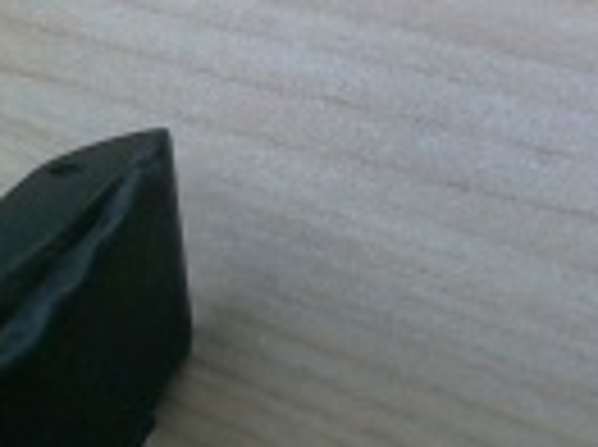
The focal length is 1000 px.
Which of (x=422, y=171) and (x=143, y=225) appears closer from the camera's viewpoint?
(x=143, y=225)

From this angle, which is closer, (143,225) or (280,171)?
(143,225)

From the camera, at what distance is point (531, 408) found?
3.88 inches

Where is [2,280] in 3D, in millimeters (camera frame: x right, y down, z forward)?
(-18, 3, 67)

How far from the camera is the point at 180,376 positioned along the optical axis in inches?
4.21

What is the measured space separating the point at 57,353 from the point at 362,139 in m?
0.052

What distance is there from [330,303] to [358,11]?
3.7 cm

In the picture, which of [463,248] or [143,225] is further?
[463,248]

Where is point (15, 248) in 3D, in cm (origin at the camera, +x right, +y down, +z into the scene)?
(-1.8, 0.1, 7.1)

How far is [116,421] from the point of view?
0.261 ft

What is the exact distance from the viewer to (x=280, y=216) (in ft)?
0.366

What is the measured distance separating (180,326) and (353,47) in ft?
0.128

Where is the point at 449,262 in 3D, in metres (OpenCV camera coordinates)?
(0.016, 0.004, 0.106)

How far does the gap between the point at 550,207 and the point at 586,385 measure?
2.0 cm

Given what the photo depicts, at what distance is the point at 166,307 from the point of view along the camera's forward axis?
0.282ft

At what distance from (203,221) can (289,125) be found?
0.014 m

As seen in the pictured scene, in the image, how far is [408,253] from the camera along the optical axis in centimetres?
10.7

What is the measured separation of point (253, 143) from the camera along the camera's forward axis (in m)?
0.116

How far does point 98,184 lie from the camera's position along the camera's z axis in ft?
0.257

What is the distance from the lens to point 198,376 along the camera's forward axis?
106mm

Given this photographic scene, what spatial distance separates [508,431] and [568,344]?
0.011m
